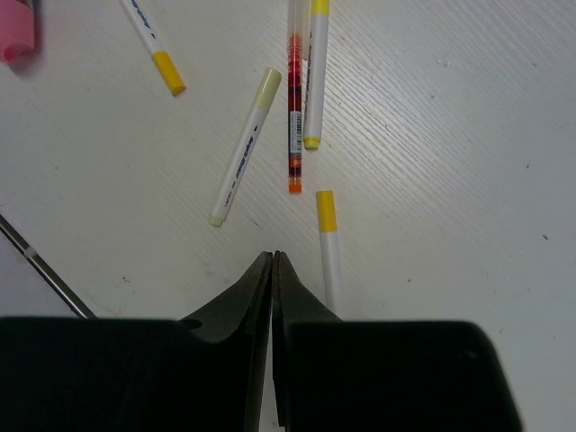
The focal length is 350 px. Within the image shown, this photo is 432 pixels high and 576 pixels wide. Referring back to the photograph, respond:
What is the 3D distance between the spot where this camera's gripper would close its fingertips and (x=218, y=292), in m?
0.146

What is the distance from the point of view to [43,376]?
0.101 ft

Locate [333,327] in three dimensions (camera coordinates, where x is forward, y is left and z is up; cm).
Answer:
(3.4, -0.4, -1.0)

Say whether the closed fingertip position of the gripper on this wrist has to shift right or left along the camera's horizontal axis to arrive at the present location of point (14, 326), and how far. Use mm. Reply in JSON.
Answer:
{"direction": "left", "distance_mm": 20}

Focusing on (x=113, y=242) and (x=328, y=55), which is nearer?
(x=328, y=55)

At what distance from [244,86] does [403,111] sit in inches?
4.66

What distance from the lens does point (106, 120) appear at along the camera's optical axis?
28.1cm

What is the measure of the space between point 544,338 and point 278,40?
291mm

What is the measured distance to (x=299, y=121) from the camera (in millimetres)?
254

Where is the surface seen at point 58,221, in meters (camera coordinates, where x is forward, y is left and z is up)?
(0.294, 0.193, 0.000)

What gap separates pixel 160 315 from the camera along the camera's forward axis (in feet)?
0.947

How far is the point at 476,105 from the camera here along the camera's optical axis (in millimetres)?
245

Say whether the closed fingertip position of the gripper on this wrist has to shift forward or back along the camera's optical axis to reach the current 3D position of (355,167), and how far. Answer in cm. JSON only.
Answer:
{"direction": "forward", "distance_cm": 10.9}

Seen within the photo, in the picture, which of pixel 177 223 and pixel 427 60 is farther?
pixel 177 223

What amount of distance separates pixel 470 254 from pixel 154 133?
0.256 m

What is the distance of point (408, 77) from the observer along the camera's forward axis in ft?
0.816

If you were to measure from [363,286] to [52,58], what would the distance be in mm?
307

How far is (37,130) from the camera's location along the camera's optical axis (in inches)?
11.40

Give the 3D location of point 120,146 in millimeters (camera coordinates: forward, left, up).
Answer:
(281, 135, 60)

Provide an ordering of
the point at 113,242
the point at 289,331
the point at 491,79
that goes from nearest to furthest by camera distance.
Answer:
the point at 289,331, the point at 491,79, the point at 113,242

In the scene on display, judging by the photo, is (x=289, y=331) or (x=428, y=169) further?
(x=428, y=169)

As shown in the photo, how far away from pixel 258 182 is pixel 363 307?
0.405 feet

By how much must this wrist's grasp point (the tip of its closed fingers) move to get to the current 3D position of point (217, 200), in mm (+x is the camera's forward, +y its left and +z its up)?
(118, 47, 33)

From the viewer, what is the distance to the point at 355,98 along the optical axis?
0.254m

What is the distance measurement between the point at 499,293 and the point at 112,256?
301 mm

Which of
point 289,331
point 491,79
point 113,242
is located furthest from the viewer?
point 113,242

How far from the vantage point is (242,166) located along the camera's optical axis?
0.265m
